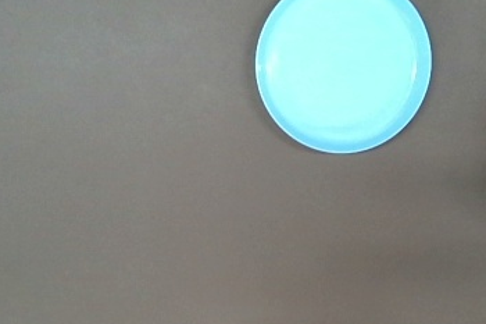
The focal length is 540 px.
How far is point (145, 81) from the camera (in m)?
0.592
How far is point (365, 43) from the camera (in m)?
0.577
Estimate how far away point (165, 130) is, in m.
0.604
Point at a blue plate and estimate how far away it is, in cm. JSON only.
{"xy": [343, 57], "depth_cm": 58.1}
